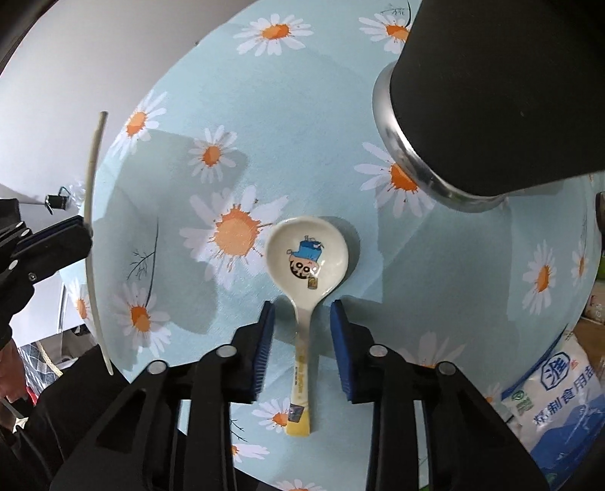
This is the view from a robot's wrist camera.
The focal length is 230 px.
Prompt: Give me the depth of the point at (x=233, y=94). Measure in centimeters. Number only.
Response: 11.1

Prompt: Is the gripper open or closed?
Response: The gripper at the bottom is open, with its fingers apart on either side of the spoon's handle.

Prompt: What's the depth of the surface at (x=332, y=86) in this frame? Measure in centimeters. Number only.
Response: 10.9

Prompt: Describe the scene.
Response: A small white spoon with a cartoon face in its bowl lies on a round, light blue surface printed with daisies. Black gripper fingers reach in from the bottom, on either side of the spoon's handle. A dark object with a shiny metal rim stands at the upper right, and a blue and white package is at the lower right.

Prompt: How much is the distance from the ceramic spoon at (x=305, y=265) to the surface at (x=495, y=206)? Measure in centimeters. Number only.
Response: 12.4

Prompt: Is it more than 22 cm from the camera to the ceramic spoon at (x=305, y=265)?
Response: No.

